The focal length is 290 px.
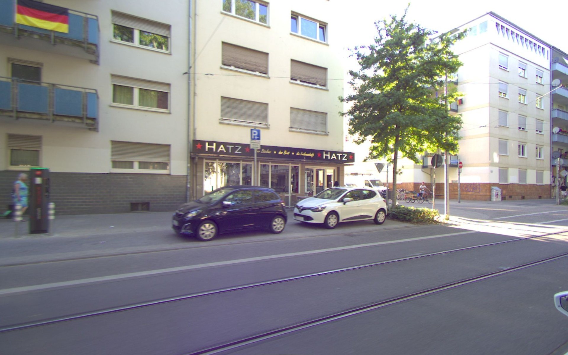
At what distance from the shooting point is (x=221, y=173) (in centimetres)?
2067

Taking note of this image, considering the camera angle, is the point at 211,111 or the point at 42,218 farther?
the point at 211,111

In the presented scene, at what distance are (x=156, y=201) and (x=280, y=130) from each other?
7.50 meters

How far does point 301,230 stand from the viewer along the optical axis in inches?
376

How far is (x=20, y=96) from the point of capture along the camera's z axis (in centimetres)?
1014

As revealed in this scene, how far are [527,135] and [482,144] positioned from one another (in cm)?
878

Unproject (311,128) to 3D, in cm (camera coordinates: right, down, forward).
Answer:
(156, -303, 1797)

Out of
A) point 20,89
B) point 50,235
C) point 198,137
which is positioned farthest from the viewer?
point 198,137

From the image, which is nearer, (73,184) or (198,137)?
(73,184)

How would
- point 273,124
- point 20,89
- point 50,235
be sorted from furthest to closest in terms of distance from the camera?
point 273,124
point 20,89
point 50,235

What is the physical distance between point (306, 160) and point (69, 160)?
1132cm

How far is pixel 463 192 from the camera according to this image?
97.5ft

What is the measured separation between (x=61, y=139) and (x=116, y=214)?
148 inches

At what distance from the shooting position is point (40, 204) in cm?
818

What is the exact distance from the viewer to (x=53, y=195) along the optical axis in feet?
38.2

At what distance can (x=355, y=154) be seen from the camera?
128 feet

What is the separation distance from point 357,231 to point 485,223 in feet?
18.8

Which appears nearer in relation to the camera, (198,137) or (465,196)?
(198,137)

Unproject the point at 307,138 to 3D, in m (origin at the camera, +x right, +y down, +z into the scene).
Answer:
(1.29, -2.39, 17.69)

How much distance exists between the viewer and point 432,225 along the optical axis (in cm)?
1101

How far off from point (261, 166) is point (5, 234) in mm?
15655

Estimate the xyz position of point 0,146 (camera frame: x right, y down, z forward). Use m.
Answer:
(-10.71, -1.21, 10.91)

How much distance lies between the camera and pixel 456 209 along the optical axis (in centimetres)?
1723
